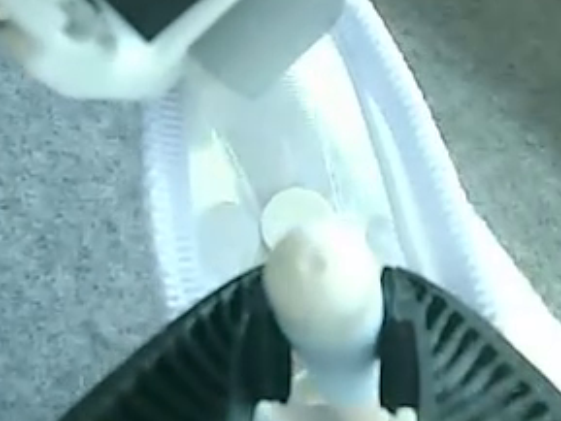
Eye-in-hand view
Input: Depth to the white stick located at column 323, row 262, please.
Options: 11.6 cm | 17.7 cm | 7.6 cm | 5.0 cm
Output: 11.6 cm
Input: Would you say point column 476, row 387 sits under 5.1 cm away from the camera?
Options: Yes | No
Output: No
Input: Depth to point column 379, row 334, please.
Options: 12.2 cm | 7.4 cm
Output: 12.2 cm
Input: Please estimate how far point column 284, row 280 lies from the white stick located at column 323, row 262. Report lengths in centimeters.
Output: 0.6 cm
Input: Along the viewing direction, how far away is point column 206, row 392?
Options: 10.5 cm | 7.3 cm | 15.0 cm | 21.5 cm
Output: 10.5 cm
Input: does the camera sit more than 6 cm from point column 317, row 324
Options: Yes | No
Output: Yes
